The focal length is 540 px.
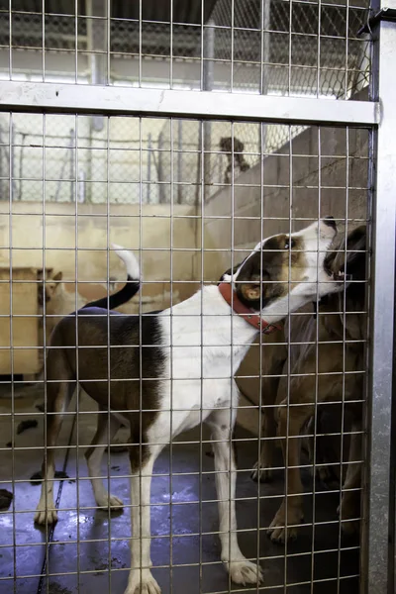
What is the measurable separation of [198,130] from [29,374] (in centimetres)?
463

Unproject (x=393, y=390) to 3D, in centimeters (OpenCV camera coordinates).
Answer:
(66, 32, 182)

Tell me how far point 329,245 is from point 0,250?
528 cm

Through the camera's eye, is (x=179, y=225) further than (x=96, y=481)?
Yes

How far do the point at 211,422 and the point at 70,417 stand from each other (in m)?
2.60

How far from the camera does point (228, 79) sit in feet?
27.3

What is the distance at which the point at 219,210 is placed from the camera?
6.29m

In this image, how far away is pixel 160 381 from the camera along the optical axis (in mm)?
2111

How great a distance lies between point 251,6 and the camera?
532 cm

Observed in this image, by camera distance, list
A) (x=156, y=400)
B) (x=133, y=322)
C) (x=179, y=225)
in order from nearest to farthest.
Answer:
(x=156, y=400) < (x=133, y=322) < (x=179, y=225)

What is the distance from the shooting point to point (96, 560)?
2.37 metres

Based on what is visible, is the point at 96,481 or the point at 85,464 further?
the point at 85,464

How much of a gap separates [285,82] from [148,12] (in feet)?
15.7

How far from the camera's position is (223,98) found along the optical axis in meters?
1.66

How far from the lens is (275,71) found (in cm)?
519

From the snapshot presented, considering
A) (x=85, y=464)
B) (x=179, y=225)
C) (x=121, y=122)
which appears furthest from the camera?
(x=121, y=122)

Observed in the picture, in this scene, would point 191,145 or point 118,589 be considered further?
point 191,145

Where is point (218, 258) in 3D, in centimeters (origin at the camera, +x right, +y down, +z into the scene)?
(23, -43, 616)

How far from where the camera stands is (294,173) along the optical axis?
3.58 m

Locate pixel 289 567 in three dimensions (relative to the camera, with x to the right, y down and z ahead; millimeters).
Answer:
(385, 1137, 2273)

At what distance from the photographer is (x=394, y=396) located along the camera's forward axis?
5.98 ft

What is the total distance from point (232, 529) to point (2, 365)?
408 centimetres

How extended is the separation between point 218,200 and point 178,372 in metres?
4.49
